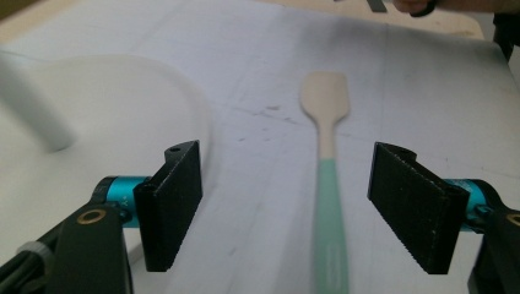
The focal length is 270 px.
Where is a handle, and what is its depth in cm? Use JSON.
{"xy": [331, 273], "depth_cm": 14.6}
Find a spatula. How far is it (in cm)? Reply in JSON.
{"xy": [324, 99], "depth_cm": 23.7}
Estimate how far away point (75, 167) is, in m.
0.177
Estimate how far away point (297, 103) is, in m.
0.234
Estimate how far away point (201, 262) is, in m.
0.148
